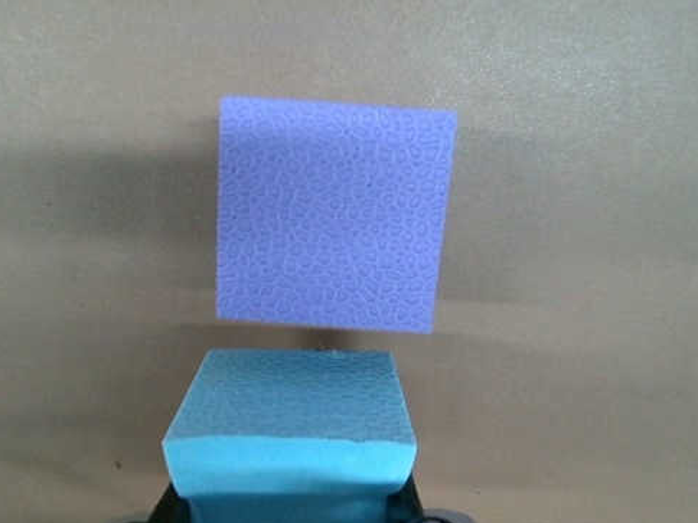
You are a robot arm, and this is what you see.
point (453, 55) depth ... 19.3 cm.
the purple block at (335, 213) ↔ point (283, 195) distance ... 1.3 cm.
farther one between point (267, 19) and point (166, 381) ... Point (166, 381).
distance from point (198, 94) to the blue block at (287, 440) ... 12.7 cm.
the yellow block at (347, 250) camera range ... Not in the image.
